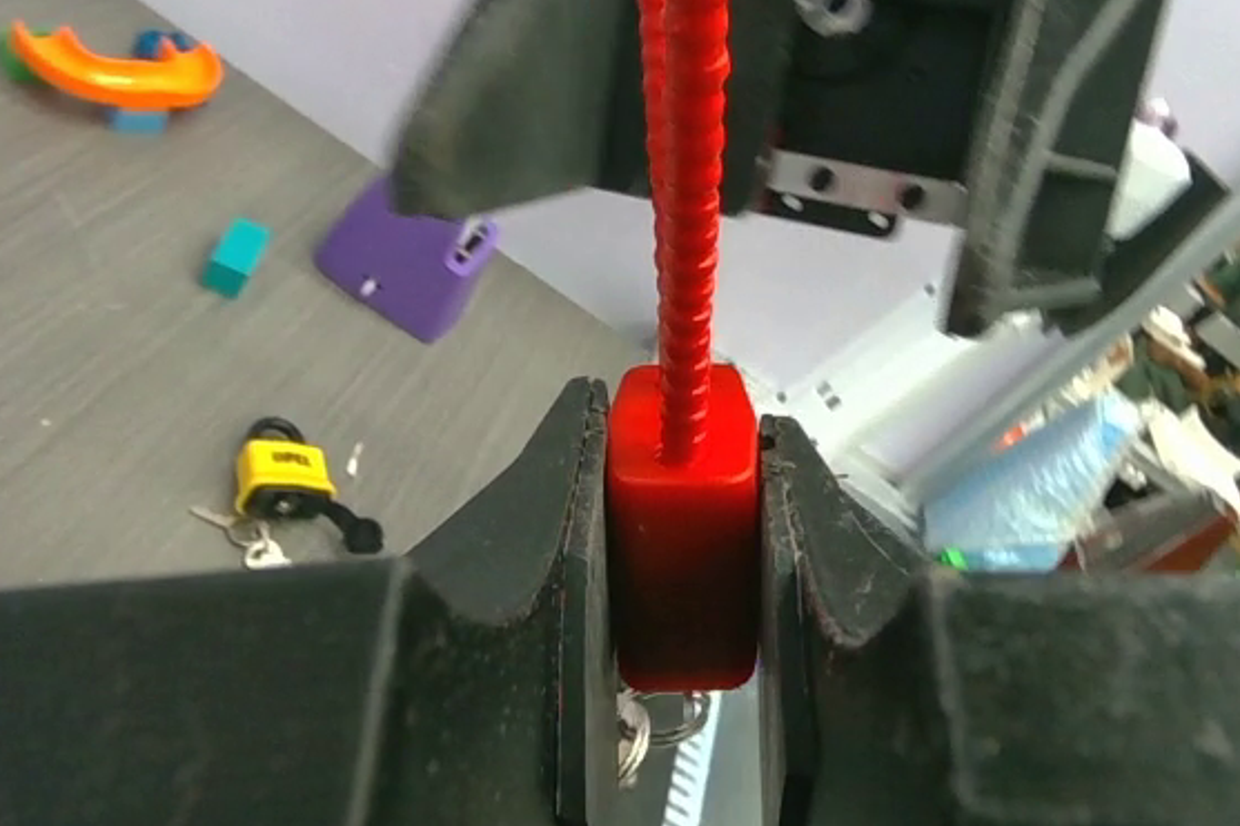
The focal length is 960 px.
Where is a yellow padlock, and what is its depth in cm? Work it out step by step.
Location: (283, 479)
Edges: (237, 467), (328, 467)
Apparent size = 328 - 237 = 91 px
Actual size: about 4.8 cm
Distance = focal length * actual size / apparent size = 960 * 4.8 / 91 = 50.6 cm
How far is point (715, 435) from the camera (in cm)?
11.5
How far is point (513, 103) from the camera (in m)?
0.165
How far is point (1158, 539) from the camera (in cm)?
88.8
